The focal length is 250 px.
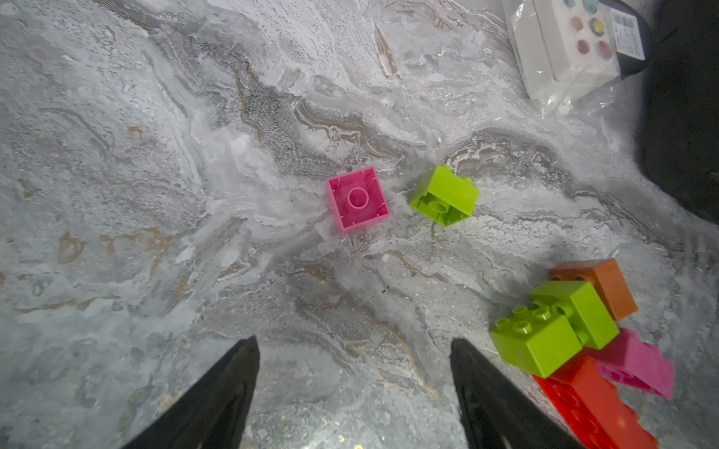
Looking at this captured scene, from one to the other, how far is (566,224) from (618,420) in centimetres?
12.0

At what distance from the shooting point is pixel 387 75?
20.9 centimetres

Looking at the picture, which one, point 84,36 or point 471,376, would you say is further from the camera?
point 84,36

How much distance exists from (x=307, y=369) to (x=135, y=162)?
16.2 centimetres

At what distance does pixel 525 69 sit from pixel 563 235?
0.135 meters

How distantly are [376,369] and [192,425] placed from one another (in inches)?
4.54

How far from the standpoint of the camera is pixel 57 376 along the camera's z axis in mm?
129

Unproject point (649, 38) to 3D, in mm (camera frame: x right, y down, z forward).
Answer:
(291, -160, 246)

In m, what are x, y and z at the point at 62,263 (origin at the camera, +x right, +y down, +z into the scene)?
(-0.164, 0.027, 0.141)

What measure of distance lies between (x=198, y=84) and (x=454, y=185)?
18.8cm

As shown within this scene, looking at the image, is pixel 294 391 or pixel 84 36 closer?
pixel 294 391

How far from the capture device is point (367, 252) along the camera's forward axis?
16.9 cm

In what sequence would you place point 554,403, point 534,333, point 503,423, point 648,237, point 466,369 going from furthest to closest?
point 648,237, point 554,403, point 534,333, point 466,369, point 503,423

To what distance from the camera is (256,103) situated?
0.183 meters

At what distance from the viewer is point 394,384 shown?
0.152m

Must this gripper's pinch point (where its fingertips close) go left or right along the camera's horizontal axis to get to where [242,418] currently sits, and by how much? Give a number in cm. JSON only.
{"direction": "left", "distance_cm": 3.7}

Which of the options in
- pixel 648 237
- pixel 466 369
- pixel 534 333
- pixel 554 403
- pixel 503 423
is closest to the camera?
pixel 503 423

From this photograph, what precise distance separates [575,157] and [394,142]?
0.166 meters

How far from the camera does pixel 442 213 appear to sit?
181 millimetres

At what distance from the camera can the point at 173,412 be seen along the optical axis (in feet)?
0.199

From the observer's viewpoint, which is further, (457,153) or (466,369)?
(457,153)

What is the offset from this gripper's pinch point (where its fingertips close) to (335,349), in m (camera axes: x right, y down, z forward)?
(-0.011, 0.027, 0.056)

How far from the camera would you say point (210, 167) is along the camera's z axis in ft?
0.546

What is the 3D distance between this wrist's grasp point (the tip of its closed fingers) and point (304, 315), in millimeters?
66

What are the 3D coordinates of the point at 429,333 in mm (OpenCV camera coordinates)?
(49, 73, 163)

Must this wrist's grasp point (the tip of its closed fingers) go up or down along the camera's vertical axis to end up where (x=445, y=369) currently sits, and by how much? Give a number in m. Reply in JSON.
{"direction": "down", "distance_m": 0.043}

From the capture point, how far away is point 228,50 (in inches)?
7.48
